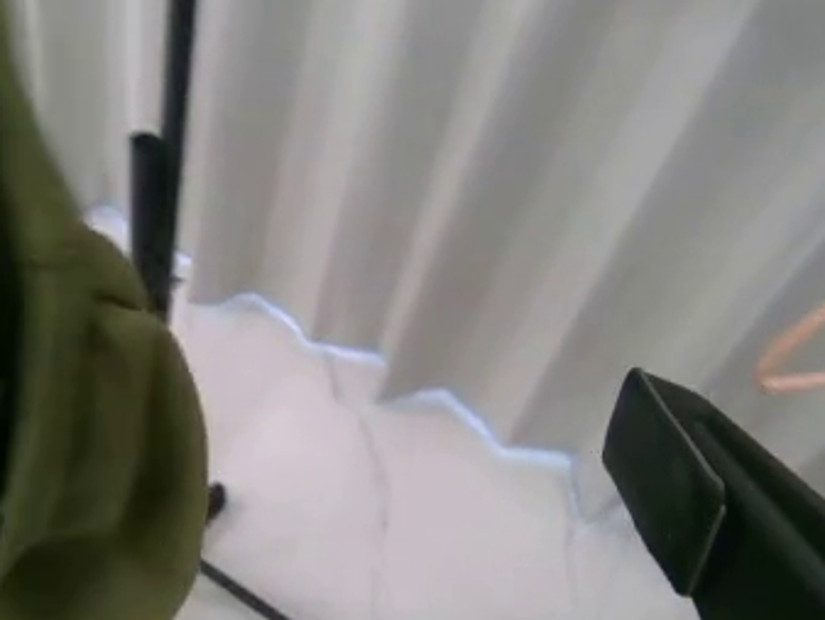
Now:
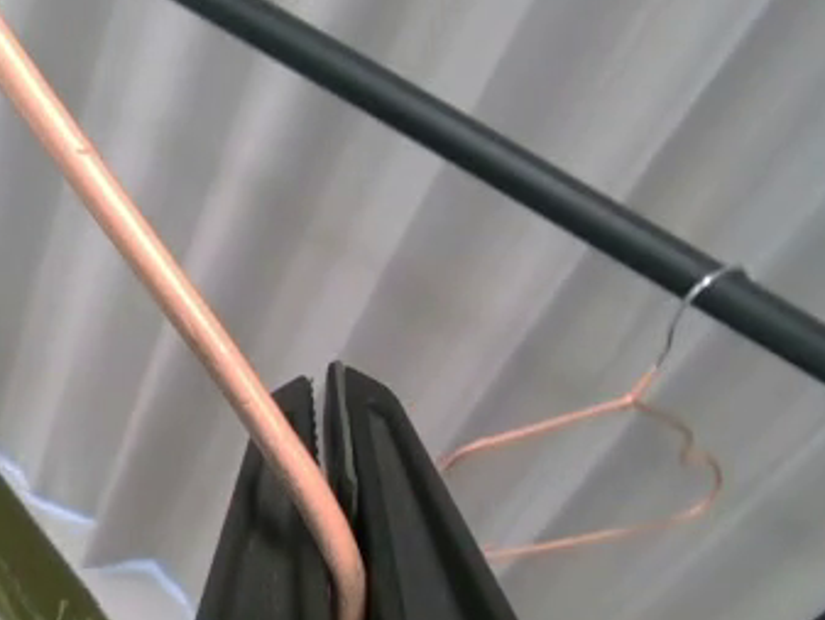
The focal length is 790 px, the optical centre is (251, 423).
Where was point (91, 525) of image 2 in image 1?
[378, 362]
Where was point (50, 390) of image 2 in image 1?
[324, 224]
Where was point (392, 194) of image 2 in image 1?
out of view
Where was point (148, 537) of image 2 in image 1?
[439, 368]
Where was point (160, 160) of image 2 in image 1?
out of view
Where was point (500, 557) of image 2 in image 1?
out of view
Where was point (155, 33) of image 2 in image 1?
out of view
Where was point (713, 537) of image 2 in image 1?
out of view
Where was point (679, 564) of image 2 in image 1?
out of view
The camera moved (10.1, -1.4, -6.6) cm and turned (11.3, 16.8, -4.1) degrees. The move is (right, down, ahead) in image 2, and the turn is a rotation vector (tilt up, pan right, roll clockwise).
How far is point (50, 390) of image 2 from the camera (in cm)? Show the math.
Match in image 1: (324, 224)
Lens distortion: small
Without the rotation = (324, 224) rotated by (-11.3, -16.8, 4.1) degrees = (99, 380)
Disparity in x = 99 − 50 = 49 px
Pixels from centre = 99 − 251 = -152 px
Depth = (focal length × move right − pixels from centre × move ahead) ÷ disparity = (790 × 10.1 − (-152) × (-6.6)) ÷ 49 = (7979 − 1003.2) ÷ 49 = 6975.8 ÷ 49 = 142.4 cm
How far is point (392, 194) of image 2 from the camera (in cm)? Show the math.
Match in image 1: out of view, so can't triangulate
Depth ≈ 106.3 cm
